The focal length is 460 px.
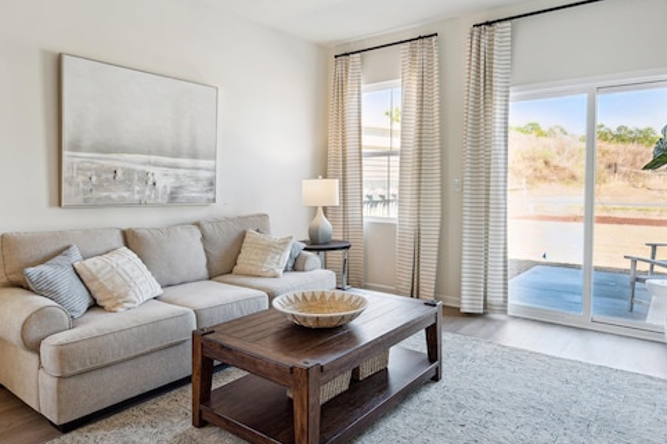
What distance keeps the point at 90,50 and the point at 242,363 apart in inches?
98.6

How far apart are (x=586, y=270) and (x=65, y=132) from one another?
4103mm

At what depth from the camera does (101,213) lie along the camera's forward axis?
3.28 m

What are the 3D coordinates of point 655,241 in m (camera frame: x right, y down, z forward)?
(2.46, 0.14, 3.54)

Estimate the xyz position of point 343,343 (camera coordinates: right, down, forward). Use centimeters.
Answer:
(5, 55, 210)

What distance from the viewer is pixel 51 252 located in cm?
274

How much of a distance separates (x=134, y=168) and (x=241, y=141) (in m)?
1.15

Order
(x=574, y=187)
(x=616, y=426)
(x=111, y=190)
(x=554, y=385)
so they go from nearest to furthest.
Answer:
(x=616, y=426), (x=554, y=385), (x=111, y=190), (x=574, y=187)

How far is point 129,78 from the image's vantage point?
10.9 ft

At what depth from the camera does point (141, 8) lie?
134 inches

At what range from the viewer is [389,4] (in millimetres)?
3968

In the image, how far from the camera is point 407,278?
4600mm

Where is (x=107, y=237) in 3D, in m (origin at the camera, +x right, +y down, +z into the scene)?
(-1.53, 0.10, 3.07)

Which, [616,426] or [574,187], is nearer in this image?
[616,426]

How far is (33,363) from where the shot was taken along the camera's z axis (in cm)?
225

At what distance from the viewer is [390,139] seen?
16.1 feet

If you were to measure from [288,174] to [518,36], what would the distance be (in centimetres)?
253

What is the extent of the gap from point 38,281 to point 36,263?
0.33 meters

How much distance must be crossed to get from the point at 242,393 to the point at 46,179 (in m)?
1.94

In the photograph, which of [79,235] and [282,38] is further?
[282,38]

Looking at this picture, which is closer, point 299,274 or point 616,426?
point 616,426

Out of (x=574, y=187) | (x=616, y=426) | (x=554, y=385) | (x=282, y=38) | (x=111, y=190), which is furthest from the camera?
(x=282, y=38)

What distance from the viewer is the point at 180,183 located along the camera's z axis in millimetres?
3743
